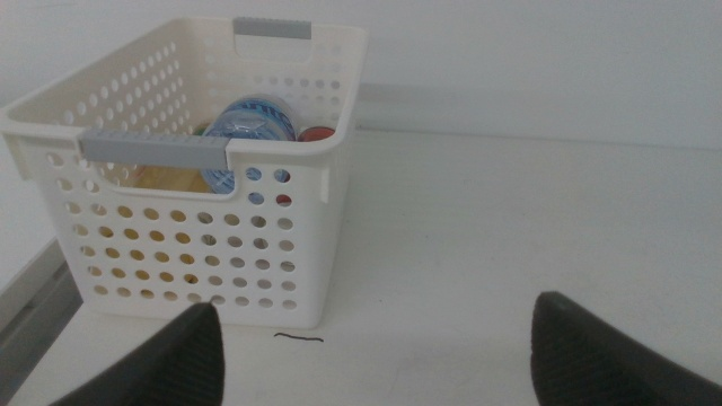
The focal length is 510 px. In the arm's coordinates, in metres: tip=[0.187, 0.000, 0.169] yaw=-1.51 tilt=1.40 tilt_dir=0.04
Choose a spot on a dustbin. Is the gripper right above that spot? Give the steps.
Dustbin: pixel (193, 254)
Where the gripper would land: below the picture
Offset right in the picture ≈ -0.093 m
Offset up in the picture ≈ 0.152 m
Picture right, in the arm's axes = (cos(yaw), sin(yaw)) = (cos(-1.51), sin(-1.51)) = (0.061, -0.998)
Picture up, in the arm's axes = (-sin(yaw), cos(yaw)) = (0.998, 0.061)
Move = offset right * picture right + offset up * picture up = -0.093 * (0.061, -0.998) + 0.152 * (0.998, 0.061) = (0.146, 0.102) m
Target = tip + move = (0.187, 0.000) + (0.146, 0.102) = (0.333, 0.102) m
Length of the move = sqrt(0.146^2 + 0.102^2) = 0.178 m
Lined up (within 0.02 m)? 0.178 >= 0.02, so no
